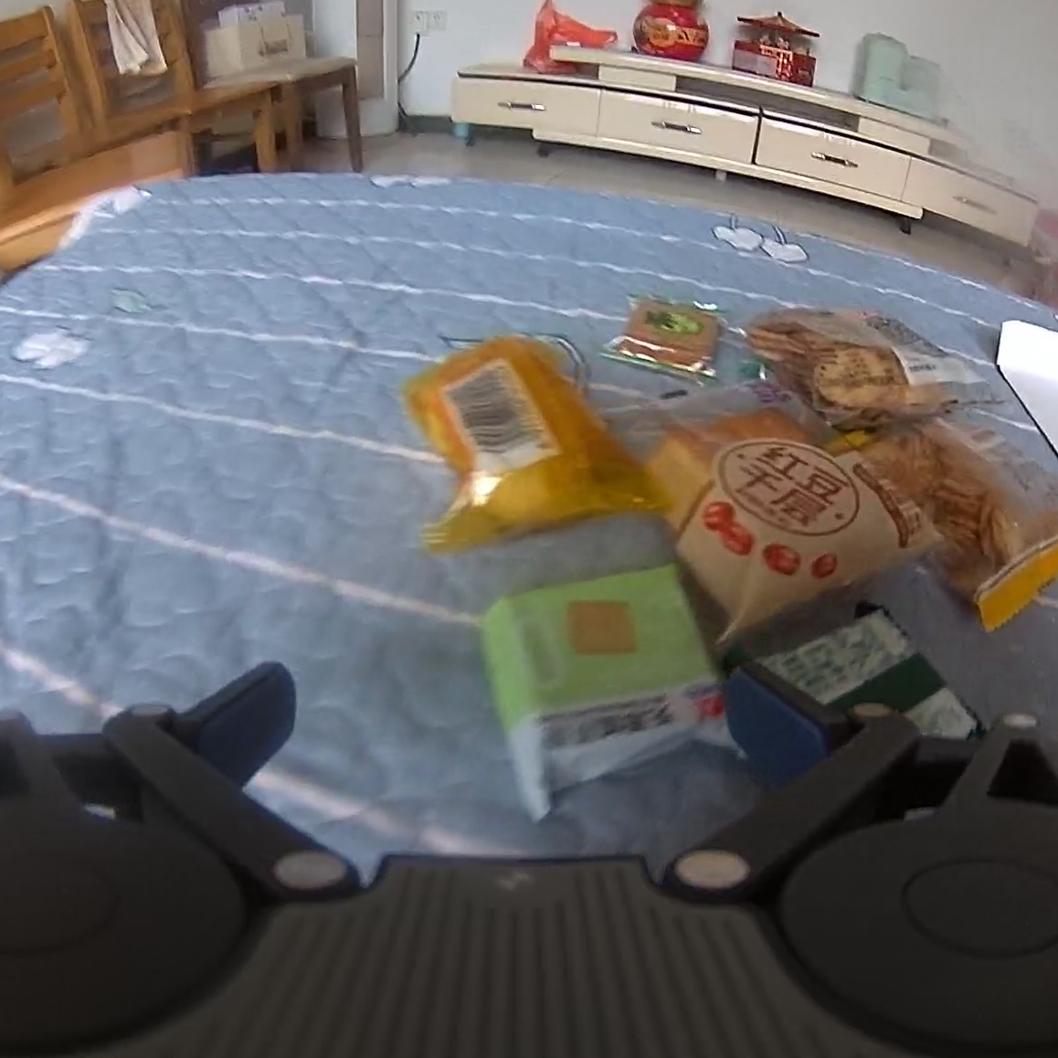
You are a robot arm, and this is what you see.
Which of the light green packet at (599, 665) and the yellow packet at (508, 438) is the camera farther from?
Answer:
yellow packet
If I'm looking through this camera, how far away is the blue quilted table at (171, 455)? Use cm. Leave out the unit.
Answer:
24.1
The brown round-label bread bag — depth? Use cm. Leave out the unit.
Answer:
17.8
